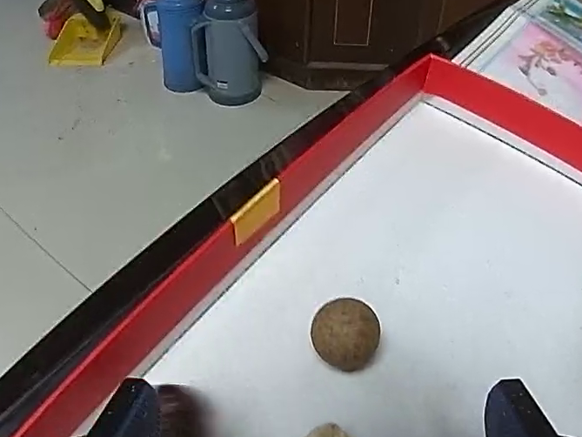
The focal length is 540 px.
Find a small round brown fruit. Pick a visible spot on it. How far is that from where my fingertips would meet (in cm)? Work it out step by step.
Where the fingertips would meet: at (321, 384), depth ≈ 13.1 cm
Small round brown fruit: at (345, 332), depth ≈ 16.1 cm
Forward = object depth − fingertip depth = 16.1 − 13.1 = 3.0 cm
Right of the fingertips ≈ 0.7 cm
Down from the fingertips ≈ -0.8 cm
Straight-line distance = √(forward² + right² + down²) = √(3.0² + 0.7² + (-0.8)²) = 3.2 cm
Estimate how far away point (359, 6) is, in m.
1.378
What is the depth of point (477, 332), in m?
0.185
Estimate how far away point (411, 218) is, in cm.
21.7
